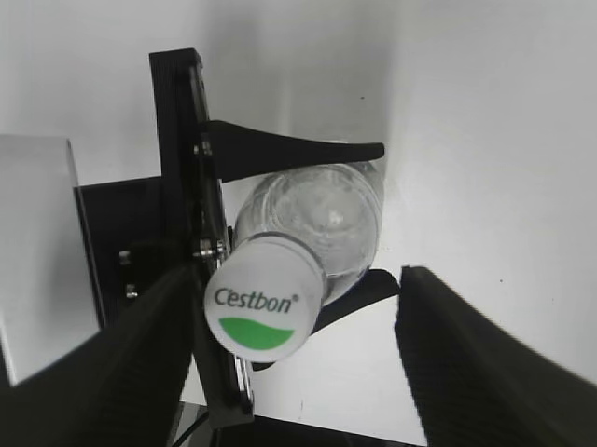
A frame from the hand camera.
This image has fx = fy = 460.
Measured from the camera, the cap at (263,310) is 12.1 centimetres away.
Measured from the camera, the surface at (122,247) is 15.7 centimetres away.
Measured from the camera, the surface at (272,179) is 18.3 centimetres away.
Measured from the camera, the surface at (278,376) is 34.2 centimetres away.
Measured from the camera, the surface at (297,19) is 26.6 centimetres away.
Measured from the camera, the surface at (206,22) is 27.5 centimetres away.
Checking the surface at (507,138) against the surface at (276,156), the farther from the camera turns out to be the surface at (507,138).
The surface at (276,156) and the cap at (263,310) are 7.1 centimetres apart.
